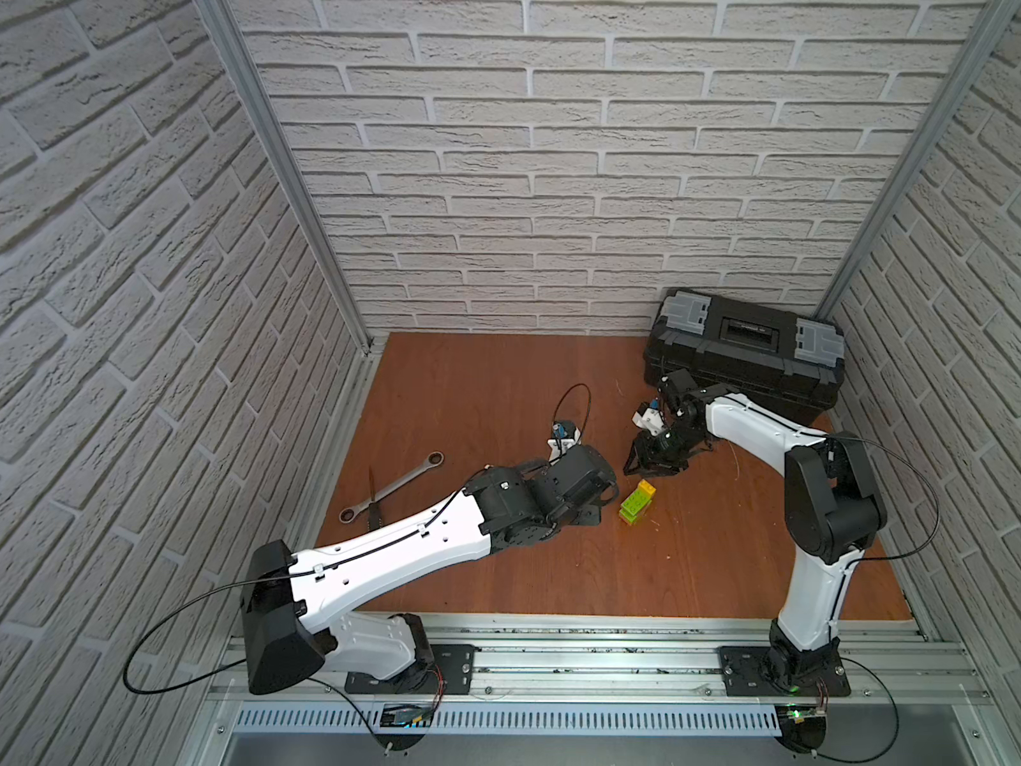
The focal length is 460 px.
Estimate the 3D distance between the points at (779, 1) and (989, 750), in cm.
118.5
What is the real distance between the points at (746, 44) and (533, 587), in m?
0.993
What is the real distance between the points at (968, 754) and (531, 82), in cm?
127.2
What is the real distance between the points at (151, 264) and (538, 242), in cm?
67.5
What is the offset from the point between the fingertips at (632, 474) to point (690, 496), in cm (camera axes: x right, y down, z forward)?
12.6, 5.2, 3.6
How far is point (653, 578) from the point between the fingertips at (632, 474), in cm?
19.4
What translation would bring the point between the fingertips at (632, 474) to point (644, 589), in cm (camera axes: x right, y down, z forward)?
1.1, 19.5, -8.0
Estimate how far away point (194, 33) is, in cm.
69.0
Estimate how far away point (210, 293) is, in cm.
71.3
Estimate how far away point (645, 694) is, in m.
0.743
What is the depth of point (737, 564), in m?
0.876
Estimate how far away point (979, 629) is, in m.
0.753
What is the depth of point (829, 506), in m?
0.519
